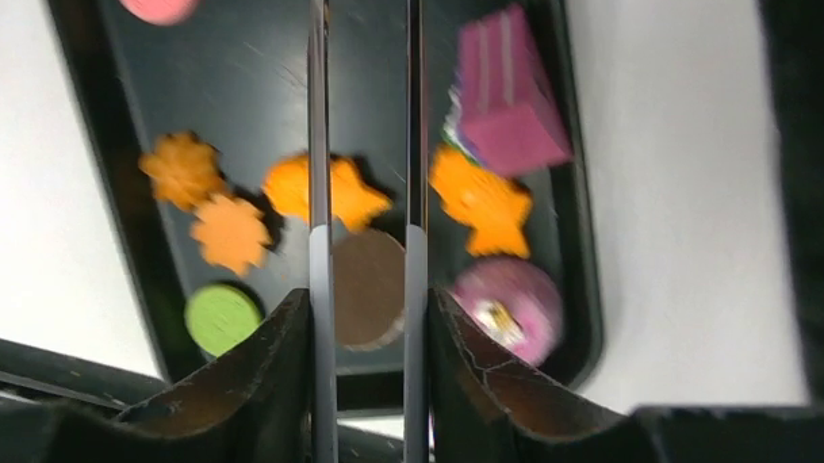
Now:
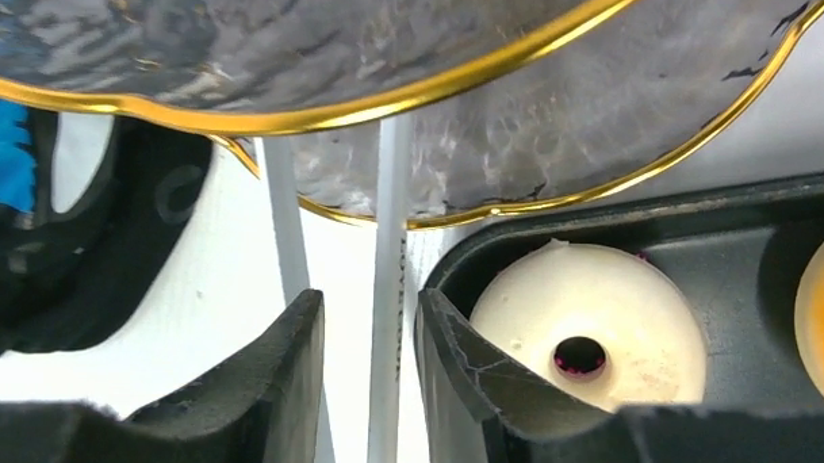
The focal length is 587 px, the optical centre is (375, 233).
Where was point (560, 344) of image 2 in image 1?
out of view
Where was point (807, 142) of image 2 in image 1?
out of view
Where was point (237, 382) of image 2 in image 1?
on the gripper
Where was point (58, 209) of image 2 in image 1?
out of view
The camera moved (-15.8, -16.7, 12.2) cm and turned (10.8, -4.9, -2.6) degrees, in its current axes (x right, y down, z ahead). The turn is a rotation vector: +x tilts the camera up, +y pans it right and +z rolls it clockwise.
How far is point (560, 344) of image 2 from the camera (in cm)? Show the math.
Same point in image 1: out of view, so can't triangulate
Estimated depth ≈ 17.8 cm
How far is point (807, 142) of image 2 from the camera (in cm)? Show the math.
Same point in image 1: out of view, so can't triangulate
Estimated depth ≈ 17.4 cm
